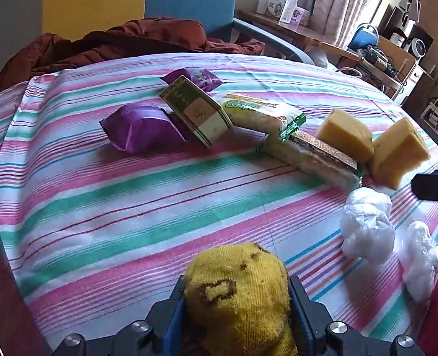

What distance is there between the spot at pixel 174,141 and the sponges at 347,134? Approx. 7.2 inches
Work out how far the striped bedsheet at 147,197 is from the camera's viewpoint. Approx. 6.3 inches
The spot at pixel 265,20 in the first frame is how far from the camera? Approx. 36.6 inches
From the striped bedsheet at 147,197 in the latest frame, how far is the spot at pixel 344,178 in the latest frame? Approx. 6.7 inches
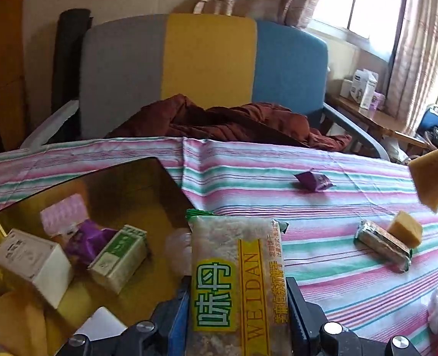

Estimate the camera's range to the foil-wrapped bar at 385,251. Approx. 11.0 inches
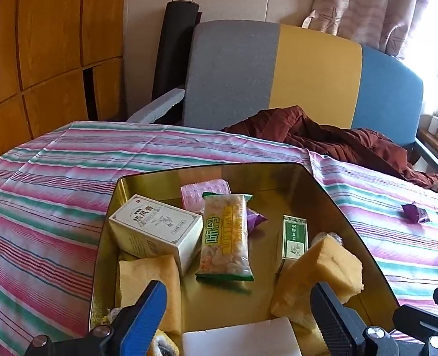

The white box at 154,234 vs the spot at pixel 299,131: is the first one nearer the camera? Yes
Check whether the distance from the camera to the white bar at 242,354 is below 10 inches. Yes
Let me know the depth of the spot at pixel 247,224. Approx. 11.1 inches
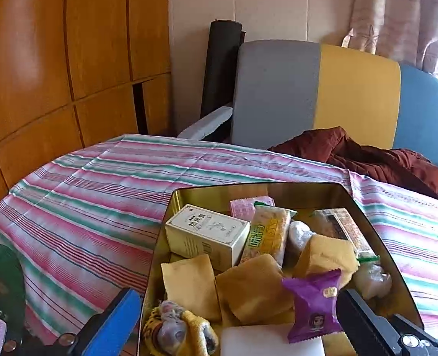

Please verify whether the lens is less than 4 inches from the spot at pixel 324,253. No
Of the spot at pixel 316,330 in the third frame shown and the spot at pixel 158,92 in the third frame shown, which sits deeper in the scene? The spot at pixel 158,92 in the third frame shown
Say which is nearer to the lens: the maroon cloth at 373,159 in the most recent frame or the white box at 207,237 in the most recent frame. The white box
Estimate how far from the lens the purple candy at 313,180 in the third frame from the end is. Approx. 15.4 inches
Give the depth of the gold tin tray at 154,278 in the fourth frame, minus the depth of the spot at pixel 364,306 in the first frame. 4.2 inches
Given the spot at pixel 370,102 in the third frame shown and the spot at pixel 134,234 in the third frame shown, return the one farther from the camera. The spot at pixel 370,102 in the third frame shown
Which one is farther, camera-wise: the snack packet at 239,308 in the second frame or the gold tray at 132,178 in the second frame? The gold tray
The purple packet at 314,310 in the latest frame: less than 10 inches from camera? Yes
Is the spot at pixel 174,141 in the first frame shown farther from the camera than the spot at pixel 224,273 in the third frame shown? No
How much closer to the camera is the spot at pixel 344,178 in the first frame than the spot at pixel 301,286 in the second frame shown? 1.3 inches
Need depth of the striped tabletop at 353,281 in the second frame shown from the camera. Approx. 9.5 inches
